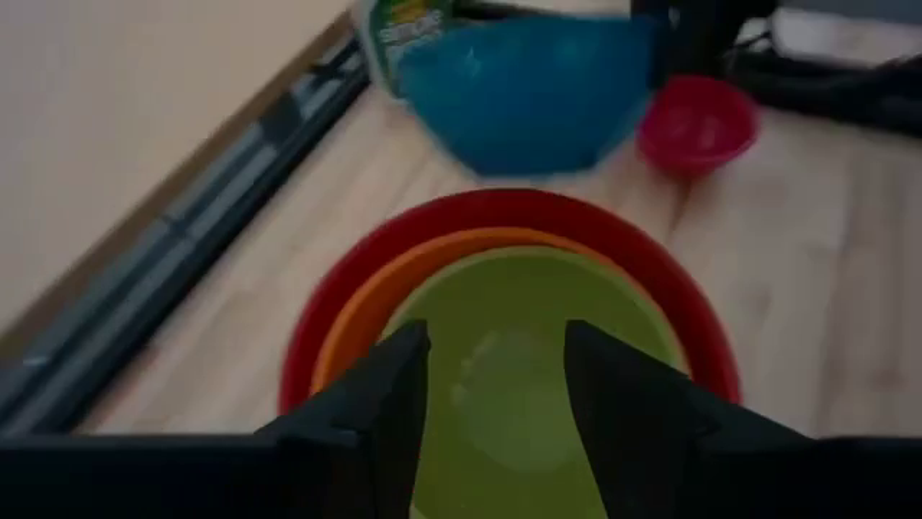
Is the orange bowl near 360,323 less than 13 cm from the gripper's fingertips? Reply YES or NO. NO
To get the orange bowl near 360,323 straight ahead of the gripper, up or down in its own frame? Move down.
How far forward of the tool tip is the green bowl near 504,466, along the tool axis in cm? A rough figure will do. 14 cm ahead.
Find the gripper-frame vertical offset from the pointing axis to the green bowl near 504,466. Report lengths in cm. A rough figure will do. That's 17 cm down, gripper frame.
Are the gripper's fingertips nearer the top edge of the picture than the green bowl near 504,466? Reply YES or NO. YES.
